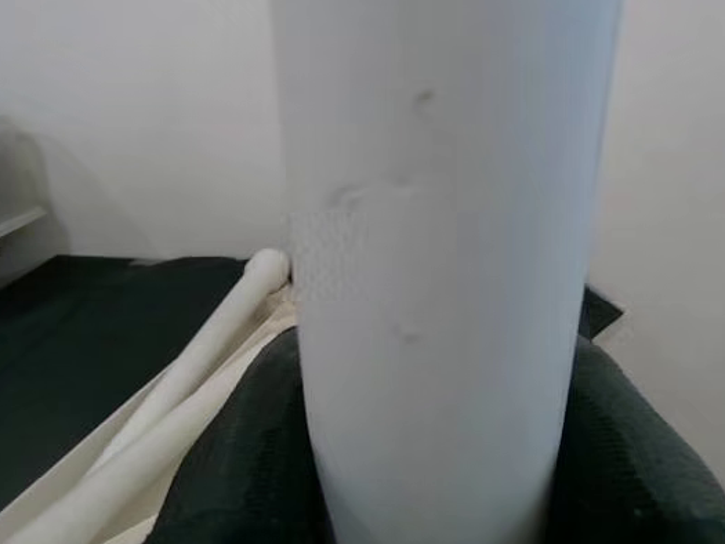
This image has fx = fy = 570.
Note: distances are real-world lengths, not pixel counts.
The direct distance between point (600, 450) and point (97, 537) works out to 15 inches.
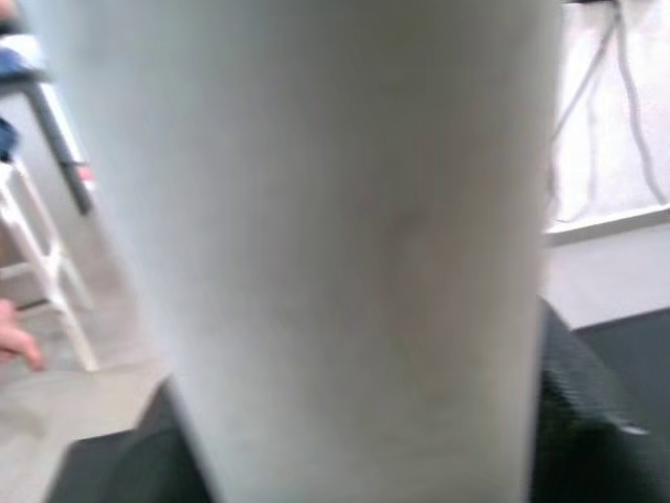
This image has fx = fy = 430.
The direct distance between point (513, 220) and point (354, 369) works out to 1 inch.
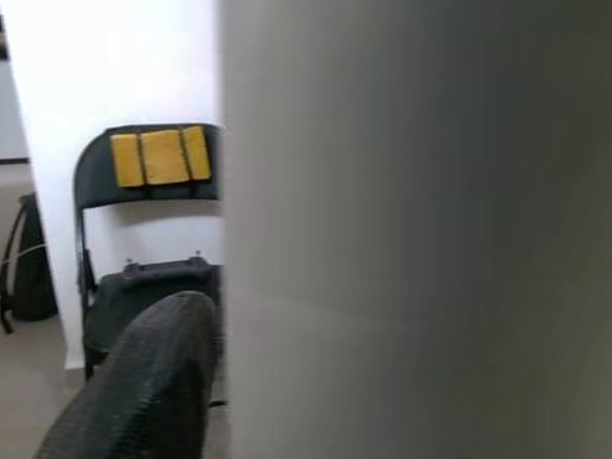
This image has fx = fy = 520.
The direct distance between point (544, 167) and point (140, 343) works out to 2 inches.
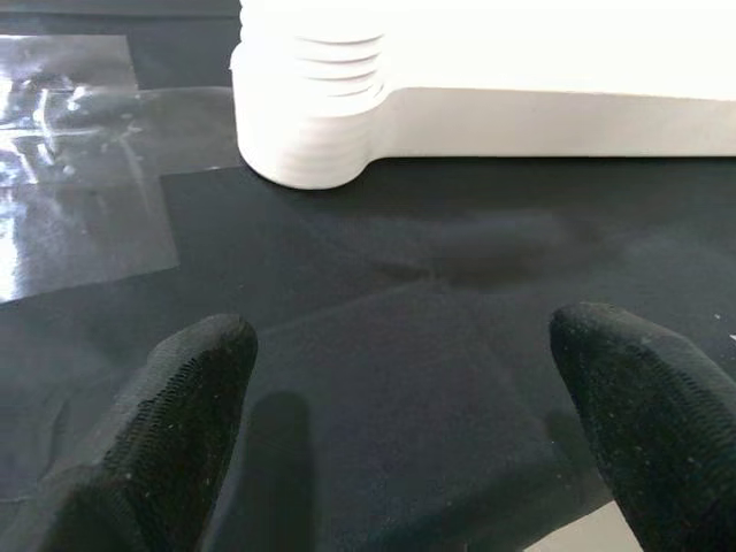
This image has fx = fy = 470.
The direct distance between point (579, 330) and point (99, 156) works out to 7 inches.
